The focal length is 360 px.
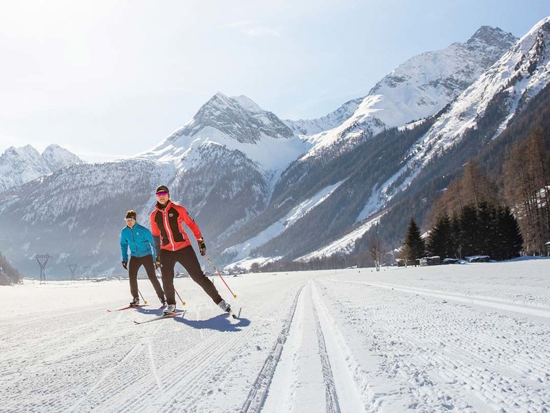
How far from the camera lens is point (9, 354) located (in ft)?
11.4

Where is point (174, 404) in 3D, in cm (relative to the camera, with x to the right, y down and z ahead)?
(-60, 118, 216)

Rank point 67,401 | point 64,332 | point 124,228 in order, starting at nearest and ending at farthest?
point 67,401
point 64,332
point 124,228

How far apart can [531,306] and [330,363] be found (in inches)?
163

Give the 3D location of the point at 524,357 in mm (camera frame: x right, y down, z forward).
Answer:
(1878, 1137, 2727)

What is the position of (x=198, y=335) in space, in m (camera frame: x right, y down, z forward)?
(-0.91, 1.54, 4.32)

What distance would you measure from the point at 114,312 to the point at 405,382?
6.02 metres

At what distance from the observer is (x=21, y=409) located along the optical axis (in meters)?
2.10

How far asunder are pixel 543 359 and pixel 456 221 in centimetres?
4732

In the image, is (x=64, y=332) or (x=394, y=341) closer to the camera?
(x=394, y=341)

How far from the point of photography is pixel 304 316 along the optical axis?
18.8ft

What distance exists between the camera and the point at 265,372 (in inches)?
107

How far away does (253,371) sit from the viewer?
8.91 feet

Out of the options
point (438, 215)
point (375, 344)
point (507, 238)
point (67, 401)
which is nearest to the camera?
point (67, 401)

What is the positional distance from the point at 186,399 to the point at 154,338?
7.04 ft

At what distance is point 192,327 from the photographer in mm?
4887

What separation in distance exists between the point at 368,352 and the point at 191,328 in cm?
257

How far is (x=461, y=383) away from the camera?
2.29 metres

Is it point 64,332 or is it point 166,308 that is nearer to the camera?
point 64,332

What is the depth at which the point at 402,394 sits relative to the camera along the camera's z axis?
2139mm

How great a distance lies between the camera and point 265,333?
168 inches

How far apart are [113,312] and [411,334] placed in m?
5.46

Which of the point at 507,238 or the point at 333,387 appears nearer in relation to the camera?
the point at 333,387
